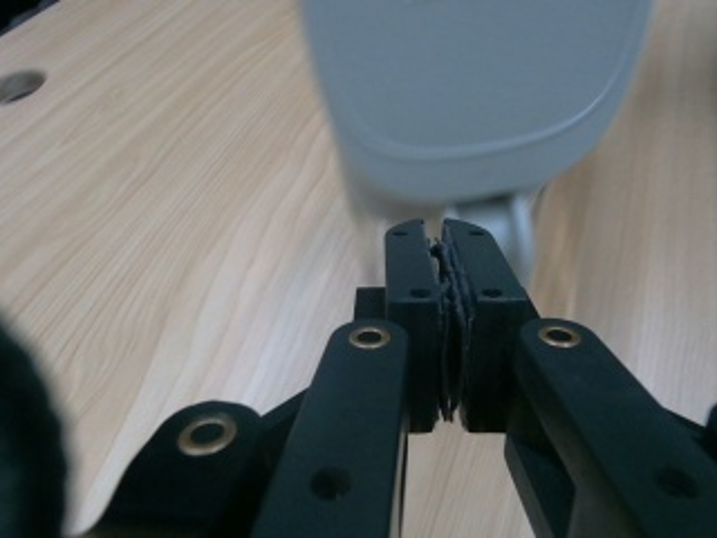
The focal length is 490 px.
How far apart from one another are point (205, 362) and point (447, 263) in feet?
0.503

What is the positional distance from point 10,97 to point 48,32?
0.347 ft

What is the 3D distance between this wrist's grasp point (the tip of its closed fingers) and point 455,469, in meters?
0.094

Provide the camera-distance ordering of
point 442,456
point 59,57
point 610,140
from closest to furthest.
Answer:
point 442,456
point 610,140
point 59,57

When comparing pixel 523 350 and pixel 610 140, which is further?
pixel 610 140

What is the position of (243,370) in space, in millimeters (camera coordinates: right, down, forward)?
(-49, 44, 215)

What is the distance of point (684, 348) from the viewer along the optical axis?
190mm

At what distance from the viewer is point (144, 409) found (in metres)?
0.211

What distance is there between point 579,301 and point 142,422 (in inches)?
7.64

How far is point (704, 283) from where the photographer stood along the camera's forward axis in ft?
0.679

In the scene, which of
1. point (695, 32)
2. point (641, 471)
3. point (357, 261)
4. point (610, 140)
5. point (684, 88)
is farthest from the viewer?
point (695, 32)

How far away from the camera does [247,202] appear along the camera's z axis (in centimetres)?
28.1

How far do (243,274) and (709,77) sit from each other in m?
0.320

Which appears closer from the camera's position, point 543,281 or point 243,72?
point 543,281

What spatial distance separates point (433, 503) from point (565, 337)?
12.0 cm

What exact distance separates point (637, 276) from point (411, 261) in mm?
167

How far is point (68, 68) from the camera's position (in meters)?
0.411

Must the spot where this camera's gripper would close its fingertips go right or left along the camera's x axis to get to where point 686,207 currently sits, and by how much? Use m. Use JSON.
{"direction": "right", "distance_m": 0.150}

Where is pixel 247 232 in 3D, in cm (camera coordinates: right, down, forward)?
(-5.9, -2.0, 26.7)

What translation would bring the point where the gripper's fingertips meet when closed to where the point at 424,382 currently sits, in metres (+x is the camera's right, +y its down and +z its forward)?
(-0.008, 0.012, -0.028)

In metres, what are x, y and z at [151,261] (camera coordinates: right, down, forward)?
(-0.107, -0.004, 0.263)

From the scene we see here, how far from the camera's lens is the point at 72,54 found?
425 millimetres

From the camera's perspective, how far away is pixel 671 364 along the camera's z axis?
0.186m

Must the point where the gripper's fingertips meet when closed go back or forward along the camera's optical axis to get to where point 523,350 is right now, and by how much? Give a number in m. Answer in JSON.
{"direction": "back", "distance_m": 0.039}

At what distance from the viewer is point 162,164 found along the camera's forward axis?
0.314 metres

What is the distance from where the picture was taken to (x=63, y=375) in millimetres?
228

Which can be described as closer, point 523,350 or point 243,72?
point 523,350
